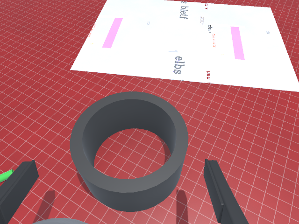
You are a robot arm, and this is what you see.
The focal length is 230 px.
more distant: the point at (x=229, y=14) or the point at (x=125, y=153):
point at (x=229, y=14)
lens-to-point at (x=23, y=81) distance (centimeters):
29.2
the point at (x=190, y=1) or the point at (x=268, y=86) farther away:
point at (x=190, y=1)
Distance (the point at (x=283, y=56), the point at (x=23, y=81)) (centimeters):
35.5
the point at (x=283, y=56) range from camera (centimeters):
32.2
